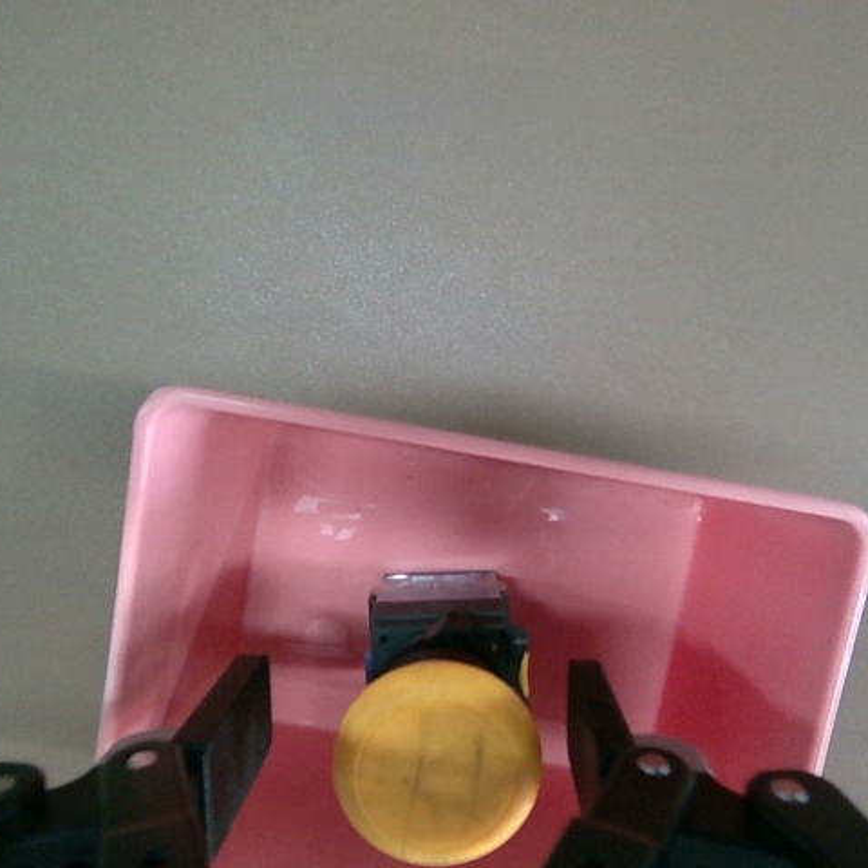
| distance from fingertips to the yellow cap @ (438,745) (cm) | 3.8 |
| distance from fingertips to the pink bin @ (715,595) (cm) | 8.4 |
